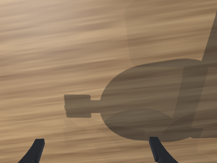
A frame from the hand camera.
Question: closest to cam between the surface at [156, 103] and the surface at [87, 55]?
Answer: surface at [87, 55]

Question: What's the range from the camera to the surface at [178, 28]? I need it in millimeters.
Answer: 129

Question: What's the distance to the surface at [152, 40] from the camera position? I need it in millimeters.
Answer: 133

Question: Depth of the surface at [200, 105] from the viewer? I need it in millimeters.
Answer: 167

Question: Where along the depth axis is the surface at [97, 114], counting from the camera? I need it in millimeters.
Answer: 170

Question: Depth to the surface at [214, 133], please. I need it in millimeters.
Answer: 187

